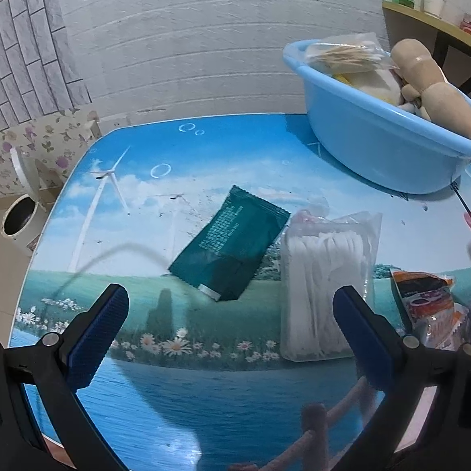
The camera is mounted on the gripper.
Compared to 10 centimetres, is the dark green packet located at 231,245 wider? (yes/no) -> No.
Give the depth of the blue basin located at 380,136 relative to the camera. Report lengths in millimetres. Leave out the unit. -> 154
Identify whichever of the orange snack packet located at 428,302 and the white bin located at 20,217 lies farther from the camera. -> white bin
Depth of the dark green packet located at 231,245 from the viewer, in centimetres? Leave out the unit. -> 17.1
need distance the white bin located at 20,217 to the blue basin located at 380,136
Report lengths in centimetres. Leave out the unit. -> 122.3
